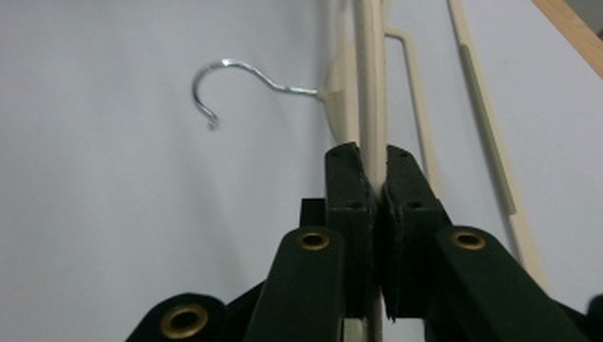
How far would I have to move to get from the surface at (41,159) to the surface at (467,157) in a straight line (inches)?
9.6 inches.

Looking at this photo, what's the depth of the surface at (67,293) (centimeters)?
17.6 centimeters.

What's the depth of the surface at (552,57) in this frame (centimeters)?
33.9 centimeters.

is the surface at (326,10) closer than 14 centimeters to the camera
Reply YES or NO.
NO.

